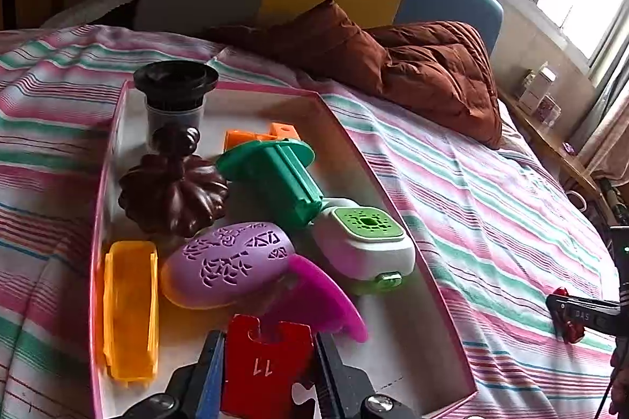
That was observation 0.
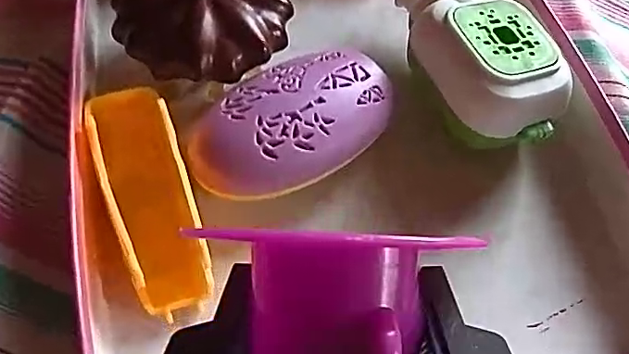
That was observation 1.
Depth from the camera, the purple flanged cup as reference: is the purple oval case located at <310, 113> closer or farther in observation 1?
farther
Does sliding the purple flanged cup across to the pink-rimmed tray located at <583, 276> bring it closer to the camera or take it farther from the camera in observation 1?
farther
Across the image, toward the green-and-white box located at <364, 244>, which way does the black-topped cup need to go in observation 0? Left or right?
right
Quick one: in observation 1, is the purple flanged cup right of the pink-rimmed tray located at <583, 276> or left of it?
left
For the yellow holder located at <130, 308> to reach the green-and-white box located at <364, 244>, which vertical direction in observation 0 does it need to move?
up
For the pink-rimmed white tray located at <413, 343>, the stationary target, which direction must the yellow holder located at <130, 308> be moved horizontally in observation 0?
right
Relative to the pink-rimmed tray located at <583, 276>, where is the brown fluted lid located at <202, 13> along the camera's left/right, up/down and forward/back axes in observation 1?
left: 13.4 cm, up: 9.1 cm and back: 1.0 cm
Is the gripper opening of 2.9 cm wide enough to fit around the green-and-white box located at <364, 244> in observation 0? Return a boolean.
false
